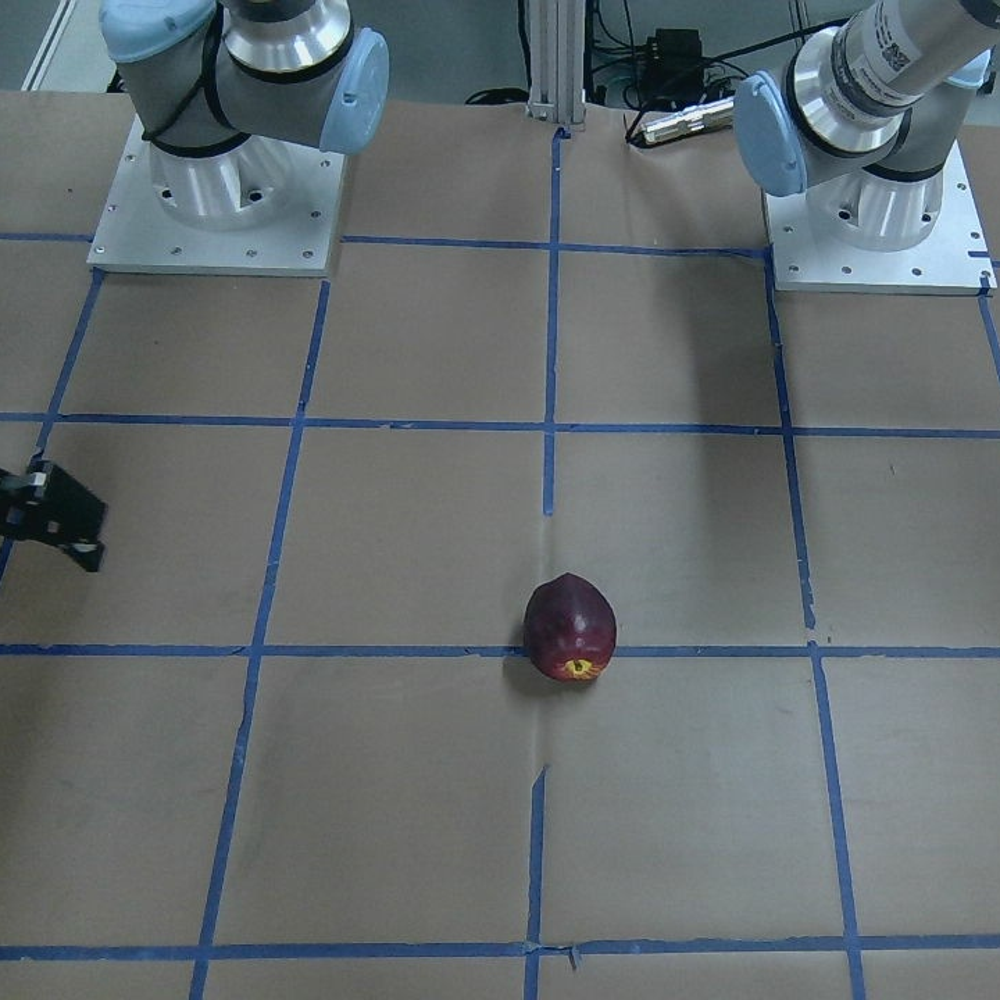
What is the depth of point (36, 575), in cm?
86.7
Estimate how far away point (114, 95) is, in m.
1.169
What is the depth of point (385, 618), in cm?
86.3
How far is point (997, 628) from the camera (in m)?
0.883
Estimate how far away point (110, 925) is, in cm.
72.6
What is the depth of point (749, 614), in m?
0.877
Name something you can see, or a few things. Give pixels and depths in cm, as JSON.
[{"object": "aluminium frame post", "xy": [557, 28], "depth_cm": 109.0}]
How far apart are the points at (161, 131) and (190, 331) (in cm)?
19.8
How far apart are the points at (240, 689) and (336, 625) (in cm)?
9.4
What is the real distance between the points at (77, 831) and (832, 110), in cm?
86.5
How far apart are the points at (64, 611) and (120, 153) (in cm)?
57.3
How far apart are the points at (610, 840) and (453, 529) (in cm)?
31.8
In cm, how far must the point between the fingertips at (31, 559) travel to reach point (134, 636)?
18.1
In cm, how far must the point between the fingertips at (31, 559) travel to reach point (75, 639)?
18.9
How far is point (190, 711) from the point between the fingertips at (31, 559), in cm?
19.8
